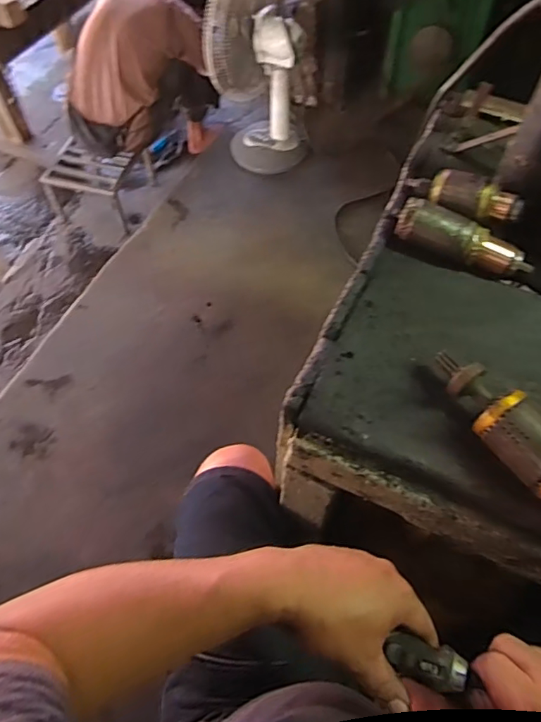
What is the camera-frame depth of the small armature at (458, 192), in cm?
60.2
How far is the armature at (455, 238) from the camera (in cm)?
59.0
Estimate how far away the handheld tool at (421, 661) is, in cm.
41.0
